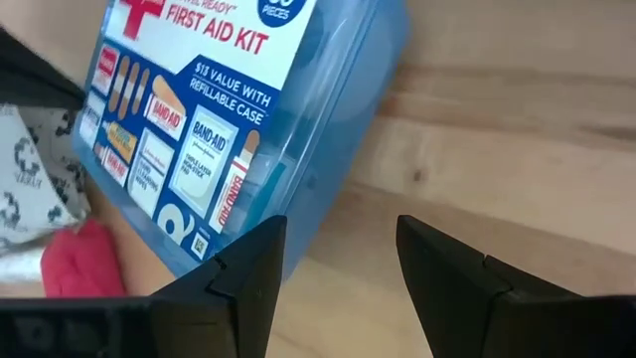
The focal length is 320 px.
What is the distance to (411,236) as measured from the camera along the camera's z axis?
9.4 cm

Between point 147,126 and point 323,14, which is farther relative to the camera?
point 147,126

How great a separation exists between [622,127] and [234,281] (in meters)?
0.121

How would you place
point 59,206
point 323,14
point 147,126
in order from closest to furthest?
point 323,14, point 147,126, point 59,206

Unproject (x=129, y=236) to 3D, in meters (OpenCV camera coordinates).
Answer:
(-0.131, 0.039, 0.225)

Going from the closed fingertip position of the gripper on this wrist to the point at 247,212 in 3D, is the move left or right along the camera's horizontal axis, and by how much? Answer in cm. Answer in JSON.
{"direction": "left", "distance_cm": 3.5}

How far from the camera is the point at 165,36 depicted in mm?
140

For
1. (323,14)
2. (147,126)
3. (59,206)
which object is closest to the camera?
(323,14)

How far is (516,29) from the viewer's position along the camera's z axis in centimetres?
11.3

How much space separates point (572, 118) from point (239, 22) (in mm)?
119

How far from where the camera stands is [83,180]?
225 millimetres

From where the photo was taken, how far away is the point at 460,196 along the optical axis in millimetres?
120

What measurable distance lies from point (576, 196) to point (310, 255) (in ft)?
0.339

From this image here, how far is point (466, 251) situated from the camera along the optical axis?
0.257 feet

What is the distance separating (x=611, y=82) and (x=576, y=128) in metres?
0.016

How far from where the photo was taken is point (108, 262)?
0.714 ft

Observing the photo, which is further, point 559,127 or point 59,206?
point 59,206

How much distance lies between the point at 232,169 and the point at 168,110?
0.149 feet

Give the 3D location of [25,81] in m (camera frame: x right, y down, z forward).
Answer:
(-0.154, -0.052, 0.170)

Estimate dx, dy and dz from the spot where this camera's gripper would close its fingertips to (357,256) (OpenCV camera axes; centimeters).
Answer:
(0.7, 1.4, 3.0)

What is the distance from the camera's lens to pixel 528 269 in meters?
0.109

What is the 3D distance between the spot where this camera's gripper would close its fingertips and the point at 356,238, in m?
0.033

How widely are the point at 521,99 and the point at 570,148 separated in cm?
2.2

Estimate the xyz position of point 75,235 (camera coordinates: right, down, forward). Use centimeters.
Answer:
(-16.0, 3.7, 21.2)

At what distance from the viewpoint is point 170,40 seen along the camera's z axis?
138 mm

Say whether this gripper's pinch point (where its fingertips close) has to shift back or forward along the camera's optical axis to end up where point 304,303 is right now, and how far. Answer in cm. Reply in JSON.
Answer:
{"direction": "forward", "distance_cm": 4.2}

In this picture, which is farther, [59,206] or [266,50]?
[59,206]
